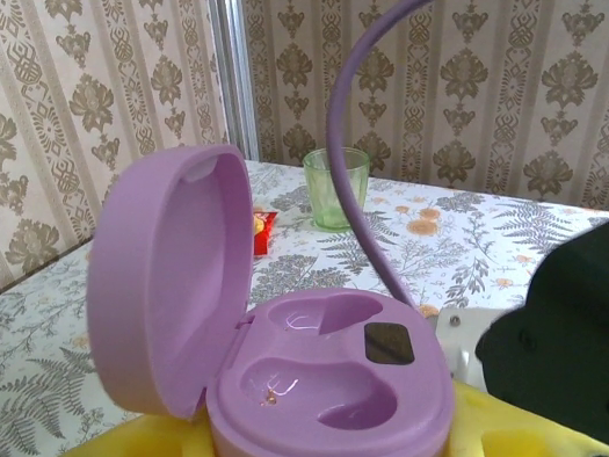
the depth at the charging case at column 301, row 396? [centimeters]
About 7.2 centimeters

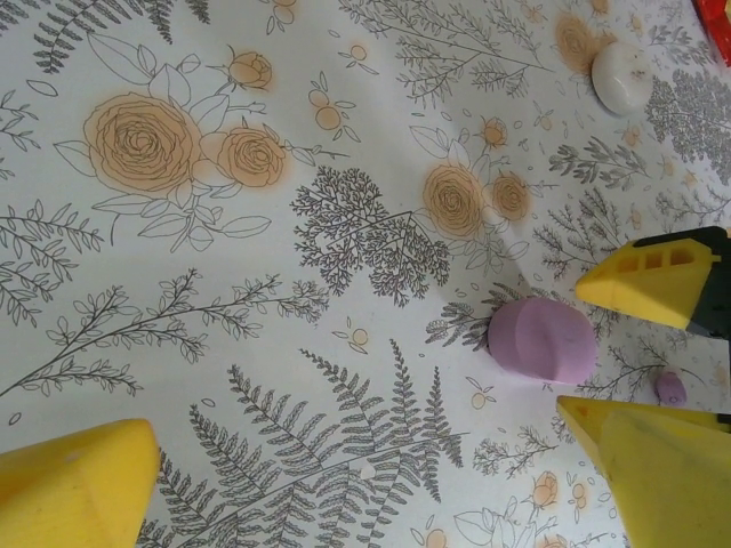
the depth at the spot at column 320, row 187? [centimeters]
About 20.1 centimeters

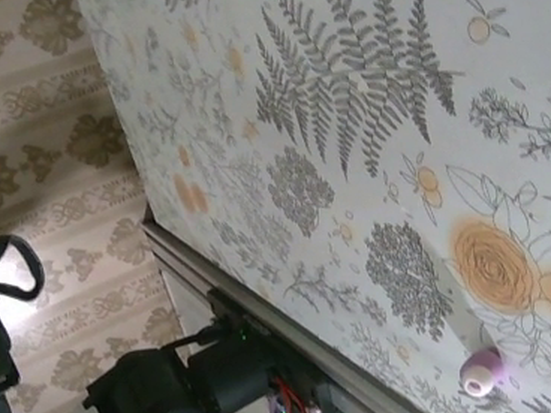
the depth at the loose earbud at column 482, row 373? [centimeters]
About 24.0 centimeters

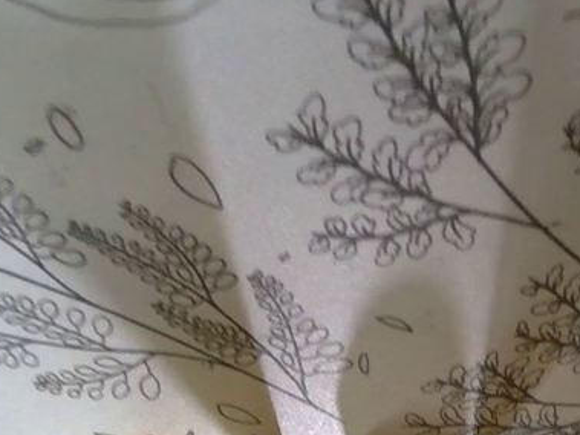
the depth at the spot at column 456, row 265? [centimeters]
About 6.7 centimeters

